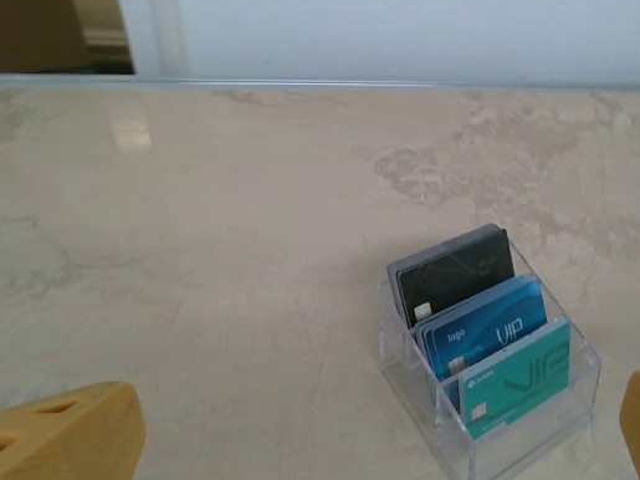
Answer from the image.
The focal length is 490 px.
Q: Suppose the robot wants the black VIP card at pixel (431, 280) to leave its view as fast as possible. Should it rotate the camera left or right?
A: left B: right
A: A
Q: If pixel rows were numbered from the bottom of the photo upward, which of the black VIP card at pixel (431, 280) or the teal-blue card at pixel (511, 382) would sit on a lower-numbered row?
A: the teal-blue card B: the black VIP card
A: A
